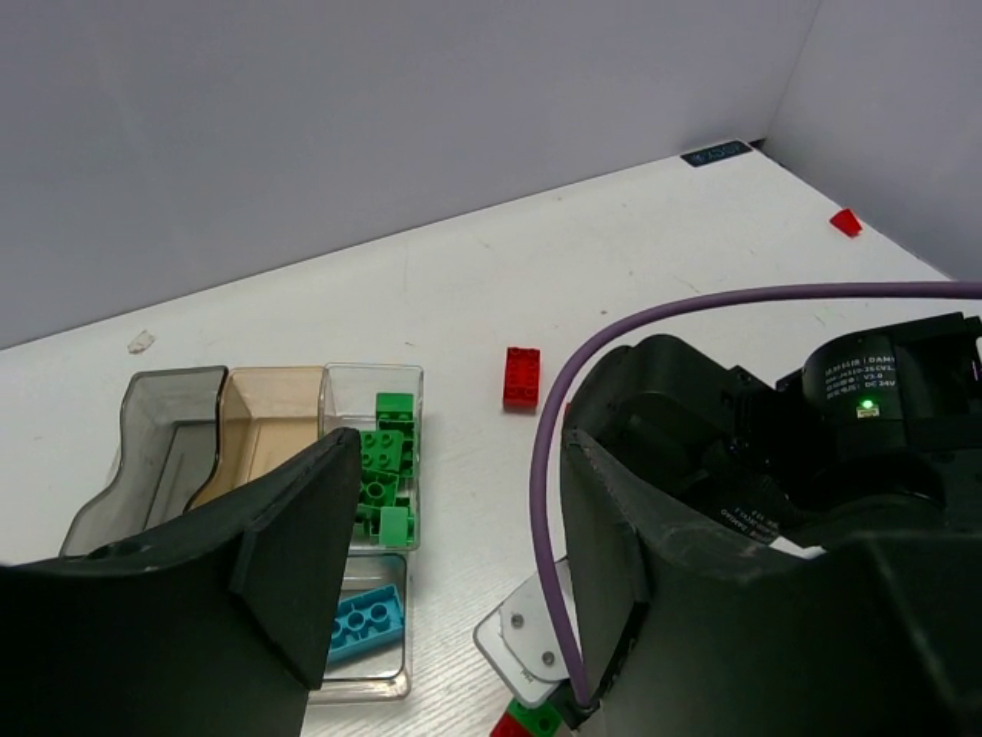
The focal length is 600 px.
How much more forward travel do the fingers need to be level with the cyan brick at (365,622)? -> roughly 4.6 cm
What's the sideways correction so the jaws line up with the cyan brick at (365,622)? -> left: 7.2 cm
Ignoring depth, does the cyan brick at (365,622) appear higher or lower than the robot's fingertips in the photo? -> lower
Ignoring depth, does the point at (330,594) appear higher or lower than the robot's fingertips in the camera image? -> lower
